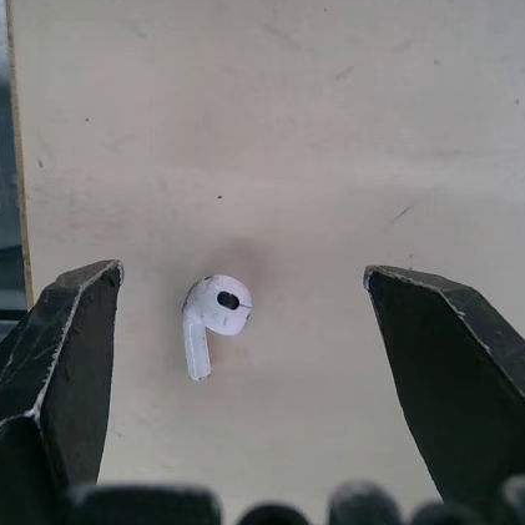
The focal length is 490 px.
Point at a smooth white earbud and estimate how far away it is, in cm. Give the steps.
Position in the image: (218, 303)
Endpoints: (185, 351), (237, 280)
Span in the image = sqrt((237 - 185)**2 + (351 - 280)**2) = 88 px
Physical span ~ 2.6 cm
Depth = focal length * physical span / span in the image = 490 * 2.6 / 88 = 14.5 cm
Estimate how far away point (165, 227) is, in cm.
13.8
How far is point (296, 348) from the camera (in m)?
0.146
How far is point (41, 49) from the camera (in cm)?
12.5
